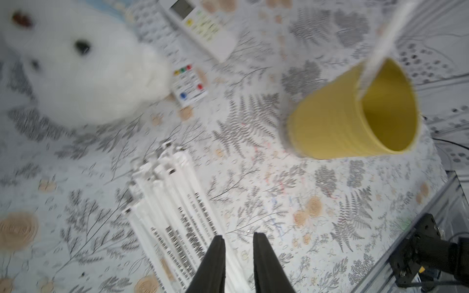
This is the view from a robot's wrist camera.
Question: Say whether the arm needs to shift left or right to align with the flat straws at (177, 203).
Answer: To bring the tool in line with the flat straws at (177, 203), nudge it left.

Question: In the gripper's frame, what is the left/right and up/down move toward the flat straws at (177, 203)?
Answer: The sideways and vertical offset from the gripper's axis to the flat straws at (177, 203) is 85 mm left and 84 mm down.

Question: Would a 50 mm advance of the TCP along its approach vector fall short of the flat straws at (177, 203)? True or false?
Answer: True.

